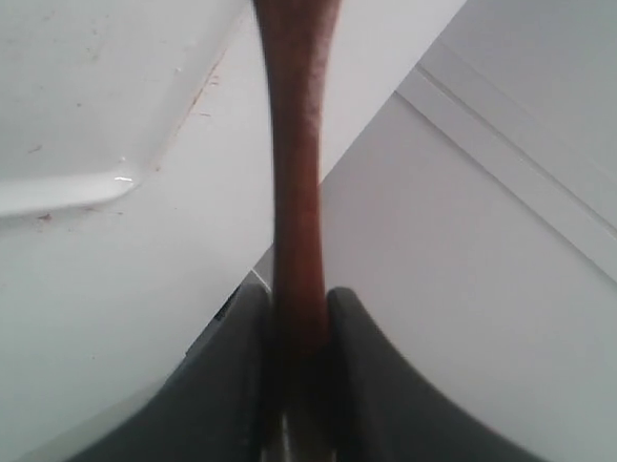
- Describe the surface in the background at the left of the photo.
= It is a pale, whitish surface with a raised edge and scattered reddish-brown specks.
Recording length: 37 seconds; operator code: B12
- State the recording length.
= 37 seconds
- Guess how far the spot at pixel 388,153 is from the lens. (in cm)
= 111
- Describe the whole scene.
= A long reddish-brown object, possibly a wooden utensil or handle, runs from the top of the photo down to a dark gripper at the bottom. Behind it are pale white and grey surfaces, with a raised, rounded edge and some reddish specks at the upper left.
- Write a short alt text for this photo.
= A reddish-brown stick-like object stands upright between dark gripper fingers against a pale background.
